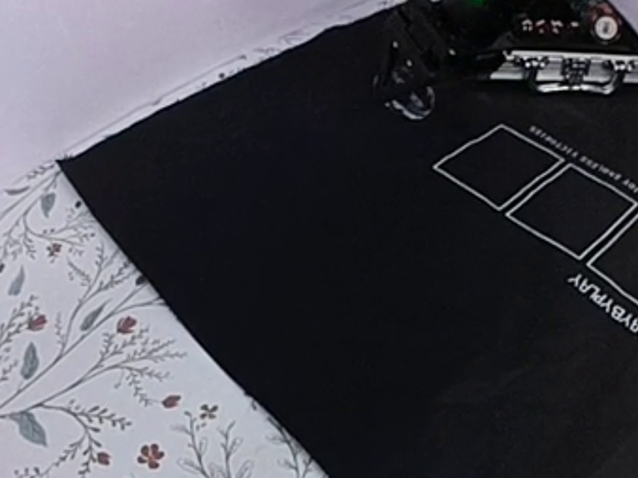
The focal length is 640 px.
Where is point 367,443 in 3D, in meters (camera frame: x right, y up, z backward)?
(0.027, -0.118, -0.357)

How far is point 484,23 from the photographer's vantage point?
47.3 cm

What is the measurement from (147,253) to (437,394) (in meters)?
0.24

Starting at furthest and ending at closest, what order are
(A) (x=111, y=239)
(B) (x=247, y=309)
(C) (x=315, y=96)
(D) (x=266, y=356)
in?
(C) (x=315, y=96)
(A) (x=111, y=239)
(B) (x=247, y=309)
(D) (x=266, y=356)

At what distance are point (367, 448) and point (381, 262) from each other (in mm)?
146

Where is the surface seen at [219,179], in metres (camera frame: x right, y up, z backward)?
(-0.083, 0.050, -0.533)

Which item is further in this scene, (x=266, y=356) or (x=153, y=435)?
(x=266, y=356)

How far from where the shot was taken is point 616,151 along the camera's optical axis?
1.755ft

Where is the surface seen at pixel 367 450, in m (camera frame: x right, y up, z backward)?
(0.027, -0.121, -0.353)

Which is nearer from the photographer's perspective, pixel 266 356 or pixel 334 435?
pixel 334 435

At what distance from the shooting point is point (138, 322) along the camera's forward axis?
43.4cm

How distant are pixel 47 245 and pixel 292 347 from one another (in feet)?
0.76

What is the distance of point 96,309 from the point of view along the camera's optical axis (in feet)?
1.46

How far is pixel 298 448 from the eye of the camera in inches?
14.16

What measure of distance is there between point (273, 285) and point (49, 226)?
212 mm

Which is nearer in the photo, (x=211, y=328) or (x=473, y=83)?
(x=211, y=328)

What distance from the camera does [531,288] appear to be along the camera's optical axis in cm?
43.0

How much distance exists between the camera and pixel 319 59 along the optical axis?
26.10 inches

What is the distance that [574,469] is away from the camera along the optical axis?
332 millimetres

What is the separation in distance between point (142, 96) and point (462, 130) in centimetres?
31.5

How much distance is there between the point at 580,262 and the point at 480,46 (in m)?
0.19

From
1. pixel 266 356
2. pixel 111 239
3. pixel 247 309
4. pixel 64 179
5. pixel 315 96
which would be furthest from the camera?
pixel 315 96

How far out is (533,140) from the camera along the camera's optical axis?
1.802 ft
